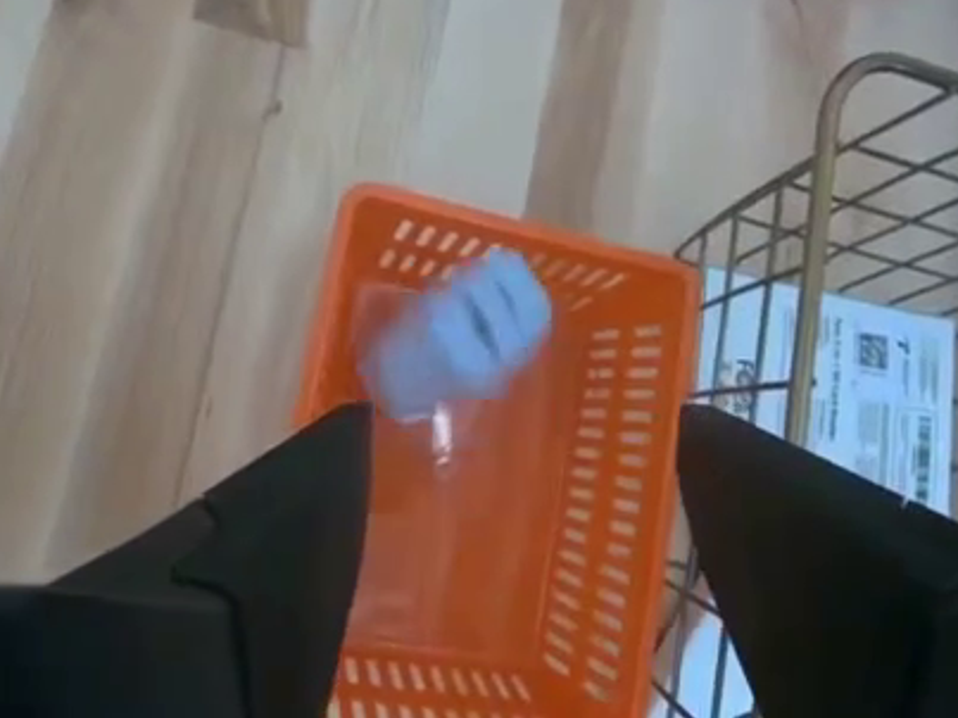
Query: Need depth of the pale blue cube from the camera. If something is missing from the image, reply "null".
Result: 22.3 cm
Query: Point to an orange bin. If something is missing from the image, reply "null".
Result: <509, 488>
